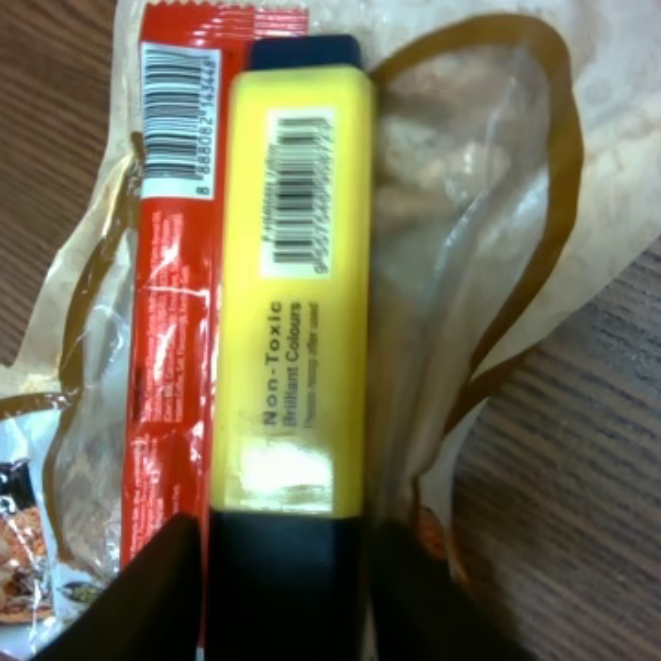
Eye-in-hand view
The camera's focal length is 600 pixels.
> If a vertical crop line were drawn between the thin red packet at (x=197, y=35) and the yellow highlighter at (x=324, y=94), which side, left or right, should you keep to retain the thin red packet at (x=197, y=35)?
Left.
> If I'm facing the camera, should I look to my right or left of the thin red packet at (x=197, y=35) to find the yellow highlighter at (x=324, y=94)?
Left.
